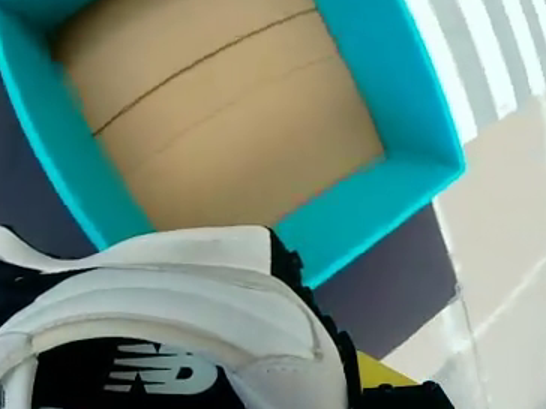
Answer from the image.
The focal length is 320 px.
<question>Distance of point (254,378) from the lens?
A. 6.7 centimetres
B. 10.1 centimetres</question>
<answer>A</answer>
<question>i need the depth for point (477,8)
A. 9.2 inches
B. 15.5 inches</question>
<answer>B</answer>
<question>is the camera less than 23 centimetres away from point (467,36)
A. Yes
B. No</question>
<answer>B</answer>
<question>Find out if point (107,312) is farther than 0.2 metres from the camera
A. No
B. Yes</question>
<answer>A</answer>
